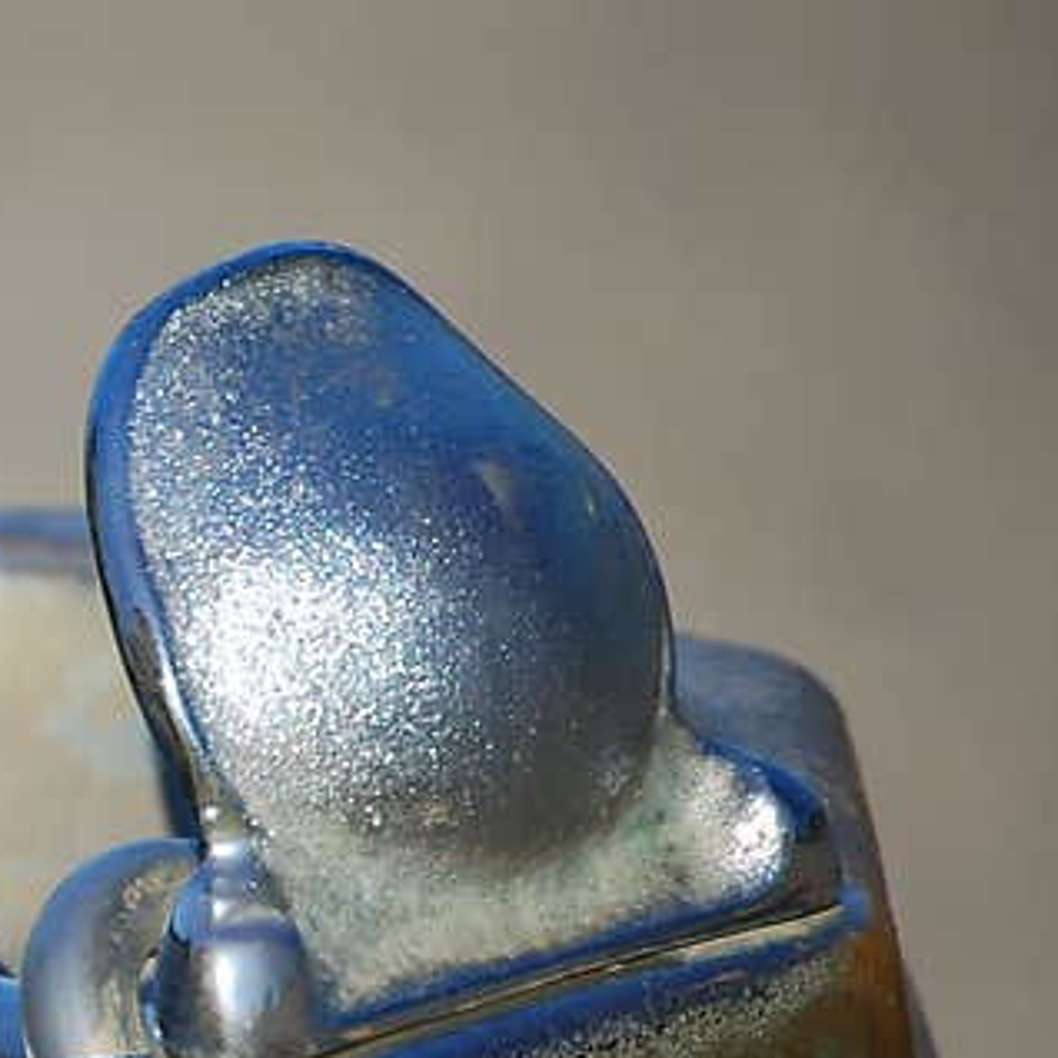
Width-wise, the chrome spout cover comes in at 0.085 metres.
Judging by eye, the chrome spout cover is 0.929 metres from the camera.
